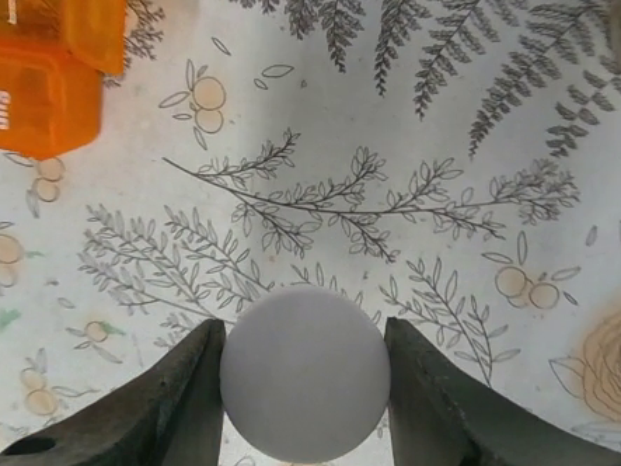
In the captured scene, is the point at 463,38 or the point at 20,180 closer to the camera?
the point at 463,38

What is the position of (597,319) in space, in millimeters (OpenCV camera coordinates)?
(84, 25, 177)

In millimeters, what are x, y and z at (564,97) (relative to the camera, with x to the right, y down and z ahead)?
(68, -36, 163)

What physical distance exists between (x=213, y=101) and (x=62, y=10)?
0.153ft

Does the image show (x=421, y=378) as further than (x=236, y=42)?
No

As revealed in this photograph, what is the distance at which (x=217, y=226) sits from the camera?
0.633ft

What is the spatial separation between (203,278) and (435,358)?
0.104 meters

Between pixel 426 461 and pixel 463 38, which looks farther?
pixel 463 38

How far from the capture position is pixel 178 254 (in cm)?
19.8

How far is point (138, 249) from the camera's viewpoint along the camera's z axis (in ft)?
0.660

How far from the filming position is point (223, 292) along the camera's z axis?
0.199 m

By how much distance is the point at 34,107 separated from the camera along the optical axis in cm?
16.9

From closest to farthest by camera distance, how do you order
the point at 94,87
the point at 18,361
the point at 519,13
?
the point at 519,13
the point at 94,87
the point at 18,361

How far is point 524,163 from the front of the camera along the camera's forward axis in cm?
17.0

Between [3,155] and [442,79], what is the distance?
0.143 m

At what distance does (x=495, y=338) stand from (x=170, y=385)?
11.8 cm

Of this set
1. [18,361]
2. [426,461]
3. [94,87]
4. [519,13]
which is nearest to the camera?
[426,461]

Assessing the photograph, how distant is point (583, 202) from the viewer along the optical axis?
169 mm

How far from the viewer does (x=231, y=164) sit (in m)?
0.187

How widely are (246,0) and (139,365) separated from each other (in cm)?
12.7

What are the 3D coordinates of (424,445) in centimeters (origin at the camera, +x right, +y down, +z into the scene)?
(1.7, 3.2, 9.1)

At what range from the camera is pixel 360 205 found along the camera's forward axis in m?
0.182
